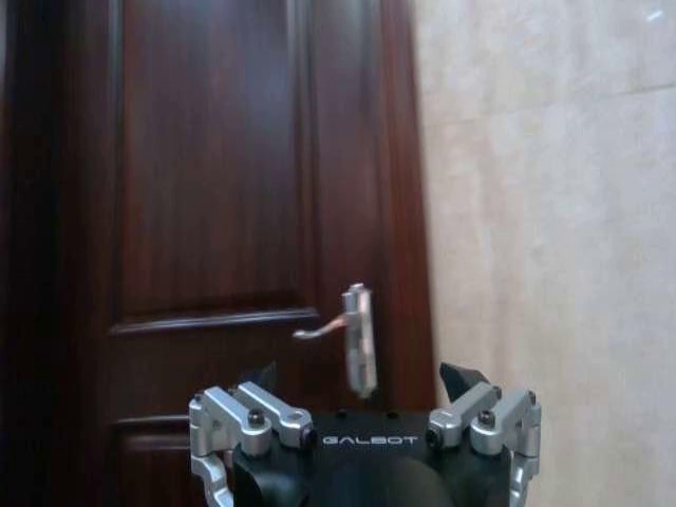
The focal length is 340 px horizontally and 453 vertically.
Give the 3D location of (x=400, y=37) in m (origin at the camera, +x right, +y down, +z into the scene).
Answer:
(0.091, -0.247, 0.531)

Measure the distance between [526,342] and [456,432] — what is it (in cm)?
41.6

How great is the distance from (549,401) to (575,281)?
0.128 m

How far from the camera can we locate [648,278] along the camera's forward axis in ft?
1.502

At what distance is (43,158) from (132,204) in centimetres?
19.1

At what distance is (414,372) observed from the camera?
48.2cm

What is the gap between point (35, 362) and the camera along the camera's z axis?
0.664 metres

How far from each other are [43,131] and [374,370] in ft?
2.501

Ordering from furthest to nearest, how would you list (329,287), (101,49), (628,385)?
(101,49)
(329,287)
(628,385)

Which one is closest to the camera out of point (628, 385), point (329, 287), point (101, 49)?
point (628, 385)

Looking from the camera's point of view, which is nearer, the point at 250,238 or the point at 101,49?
the point at 250,238

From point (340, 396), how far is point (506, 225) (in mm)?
343

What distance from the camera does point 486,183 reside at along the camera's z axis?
0.507 metres

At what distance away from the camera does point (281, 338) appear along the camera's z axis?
63.7cm

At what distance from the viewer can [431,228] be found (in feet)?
1.692

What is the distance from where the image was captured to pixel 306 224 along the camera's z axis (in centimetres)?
64.8

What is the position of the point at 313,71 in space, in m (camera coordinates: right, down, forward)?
(-0.056, -0.264, 0.672)

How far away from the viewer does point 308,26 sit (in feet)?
2.239

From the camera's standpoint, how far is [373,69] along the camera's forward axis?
1.840ft

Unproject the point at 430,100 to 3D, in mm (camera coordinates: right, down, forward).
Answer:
(137, -175, 534)

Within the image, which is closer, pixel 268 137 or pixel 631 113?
pixel 631 113

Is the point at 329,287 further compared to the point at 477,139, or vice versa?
the point at 329,287

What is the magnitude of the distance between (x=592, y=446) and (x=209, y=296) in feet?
2.094
